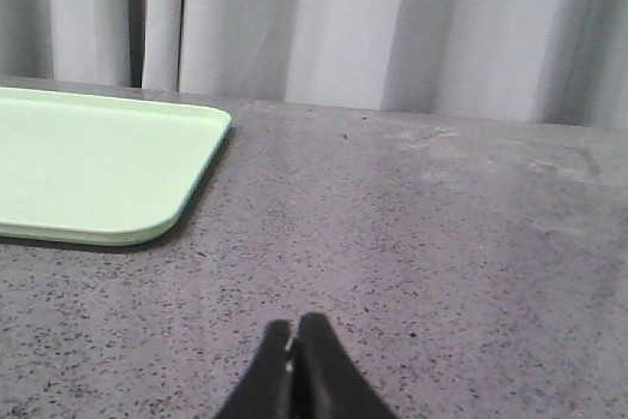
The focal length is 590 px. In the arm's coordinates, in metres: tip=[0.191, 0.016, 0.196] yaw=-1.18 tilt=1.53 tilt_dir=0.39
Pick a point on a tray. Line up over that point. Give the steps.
Tray: pixel (35, 165)
Going straight down, the gripper lands: below the image
Gap right in the image ≈ -0.188 m
Gap up in the image ≈ 0.309 m
Image right, in the arm's axes = (cos(yaw), sin(yaw)) = (cos(-1.18), sin(-1.18)) = (0.381, -0.925)
Image up, in the arm's axes = (-sin(yaw), cos(yaw)) = (0.925, 0.381)
Move = gap right · image right + gap up · image up = -0.188 · (0.381, -0.925) + 0.309 · (0.925, 0.381) = (0.214, 0.292) m
Goal = tip + move = (0.191, 0.016) + (0.214, 0.292) = (0.405, 0.308) m
Distance to move = √(0.214² + 0.292²) = 0.362 m
Already lined up (within 0.02 m)? 0.362 ≥ 0.02, so no
